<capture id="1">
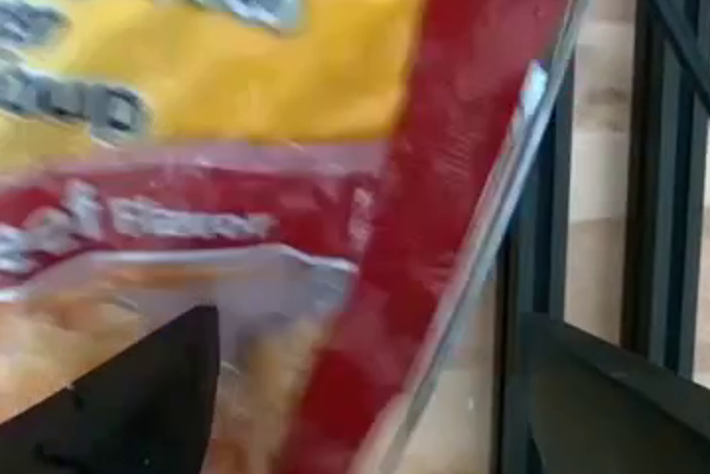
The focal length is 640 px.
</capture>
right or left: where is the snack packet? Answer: Left
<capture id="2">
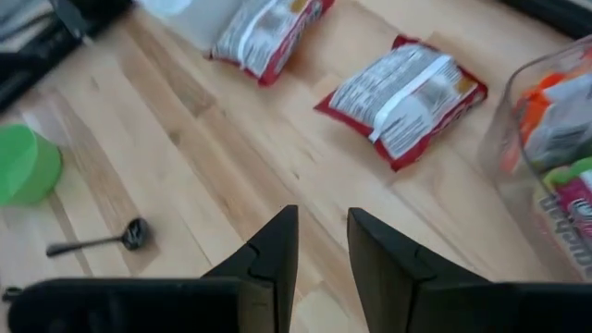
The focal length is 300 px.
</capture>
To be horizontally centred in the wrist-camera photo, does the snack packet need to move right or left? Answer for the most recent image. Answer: Left
